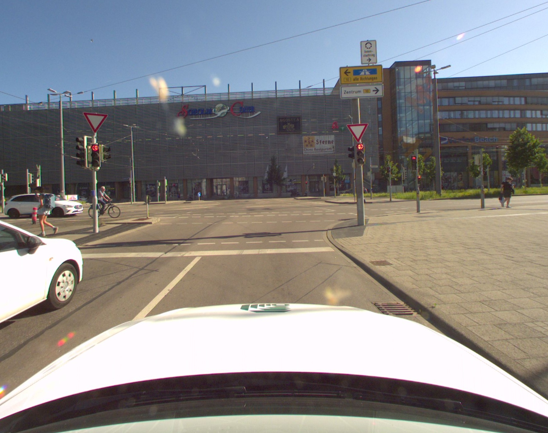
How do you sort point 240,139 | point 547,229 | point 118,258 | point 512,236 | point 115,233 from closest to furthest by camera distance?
1. point 118,258
2. point 512,236
3. point 547,229
4. point 115,233
5. point 240,139

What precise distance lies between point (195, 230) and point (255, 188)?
183 feet

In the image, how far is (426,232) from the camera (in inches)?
359

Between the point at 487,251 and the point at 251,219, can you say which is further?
the point at 251,219

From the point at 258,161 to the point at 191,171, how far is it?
1511cm

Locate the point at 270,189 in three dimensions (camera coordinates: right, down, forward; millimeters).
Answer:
(-999, -5963, 66774)

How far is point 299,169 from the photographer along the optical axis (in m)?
65.8

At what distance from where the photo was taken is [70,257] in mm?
4082

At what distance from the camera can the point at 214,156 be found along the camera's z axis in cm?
6566

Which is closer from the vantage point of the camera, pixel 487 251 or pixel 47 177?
pixel 487 251

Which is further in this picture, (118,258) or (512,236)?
(512,236)

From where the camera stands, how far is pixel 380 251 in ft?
23.0

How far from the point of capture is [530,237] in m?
7.57

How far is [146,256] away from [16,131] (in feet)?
275

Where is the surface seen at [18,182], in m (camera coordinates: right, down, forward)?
(-59.10, -7.72, 66.23)

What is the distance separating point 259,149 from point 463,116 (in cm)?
4863

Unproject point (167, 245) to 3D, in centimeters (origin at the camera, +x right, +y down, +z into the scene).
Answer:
(-303, 79, 846)

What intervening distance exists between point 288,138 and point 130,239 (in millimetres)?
59010

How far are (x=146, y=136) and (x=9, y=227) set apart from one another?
7529 cm

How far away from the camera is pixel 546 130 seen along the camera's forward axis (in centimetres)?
7440

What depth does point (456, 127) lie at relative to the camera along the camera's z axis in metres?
70.6

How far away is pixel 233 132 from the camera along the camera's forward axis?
65076mm

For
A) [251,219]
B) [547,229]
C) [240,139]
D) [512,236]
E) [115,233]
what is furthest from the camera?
[240,139]
